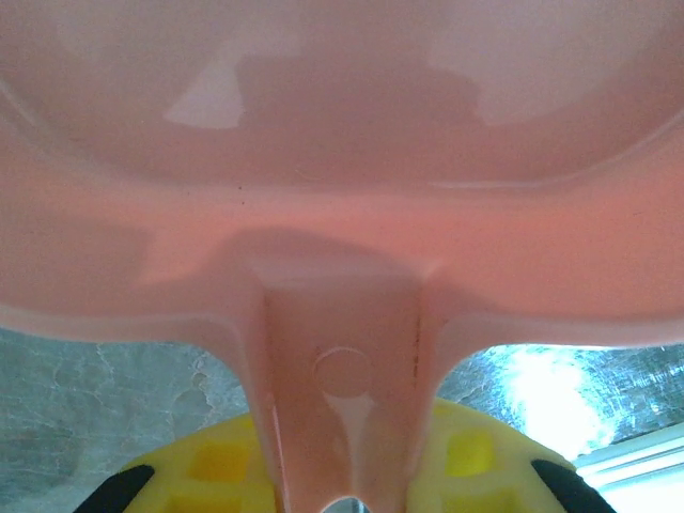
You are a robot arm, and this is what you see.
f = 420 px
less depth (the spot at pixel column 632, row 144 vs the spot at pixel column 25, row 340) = spot at pixel column 632, row 144
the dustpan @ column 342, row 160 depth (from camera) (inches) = 3
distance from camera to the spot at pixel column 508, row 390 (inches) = 7
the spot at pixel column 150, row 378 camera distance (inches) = 6
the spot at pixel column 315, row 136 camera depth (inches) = 3
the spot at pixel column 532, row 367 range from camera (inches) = 7
